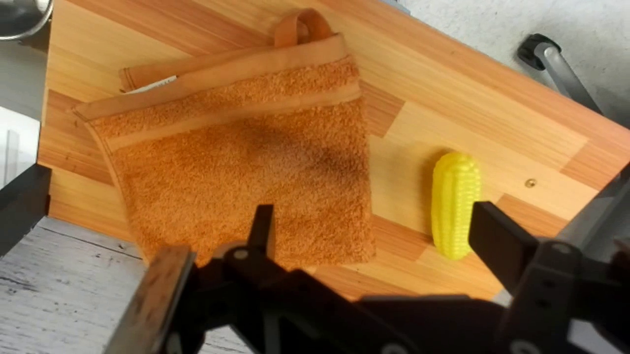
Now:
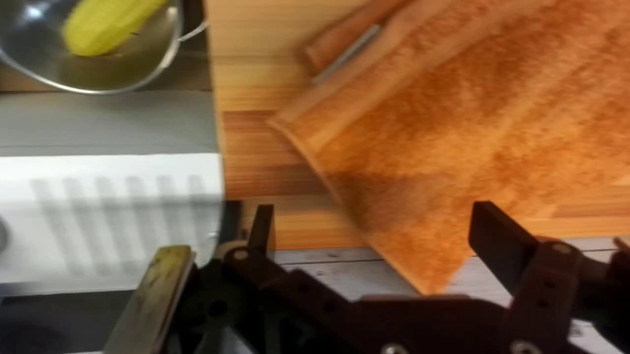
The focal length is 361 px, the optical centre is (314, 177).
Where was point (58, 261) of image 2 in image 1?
out of view
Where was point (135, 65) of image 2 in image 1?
[12, 24]
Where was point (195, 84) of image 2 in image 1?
hidden
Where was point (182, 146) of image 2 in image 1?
[9, 103]
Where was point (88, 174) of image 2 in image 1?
out of view
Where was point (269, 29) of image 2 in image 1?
[101, 44]
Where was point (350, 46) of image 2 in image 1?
[157, 83]
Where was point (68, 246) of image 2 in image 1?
out of view
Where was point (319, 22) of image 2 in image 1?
[141, 56]
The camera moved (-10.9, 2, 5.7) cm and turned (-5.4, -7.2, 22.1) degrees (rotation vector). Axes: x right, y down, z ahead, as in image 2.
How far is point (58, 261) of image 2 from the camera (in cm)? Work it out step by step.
Same point in image 1: out of view, so can't triangulate
Estimated depth ≈ 25.5 cm
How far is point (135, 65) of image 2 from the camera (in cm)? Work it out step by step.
Same point in image 1: (12, 24)
Lens distortion: small
Corrected for the turn = (12, 24) rotated by (5.4, 7.2, -22.1) degrees = (37, 111)
Shift in x = 37 - 135 = -98 px
Pixels from centre = 37 - 314 = -277 px
Depth = (focal length × move right - pixels from centre × move ahead) / shift = (361 × (-10.9) - (-277) × 5.7) / (-98) = (-3934.9 - (-1578.9)) / (-98) = -2356 / (-98) = 24.0 cm
